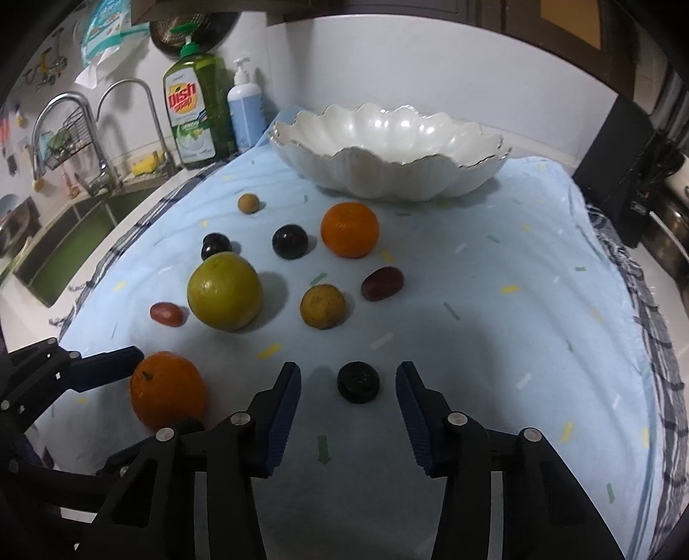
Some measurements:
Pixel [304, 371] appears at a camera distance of 0.142 metres.
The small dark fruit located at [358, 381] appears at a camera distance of 0.127 metres.
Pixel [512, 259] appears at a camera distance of 0.198 metres.
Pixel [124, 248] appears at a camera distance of 0.232 metres.
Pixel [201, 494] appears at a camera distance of 0.090 metres.
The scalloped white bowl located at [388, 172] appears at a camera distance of 0.194 metres.
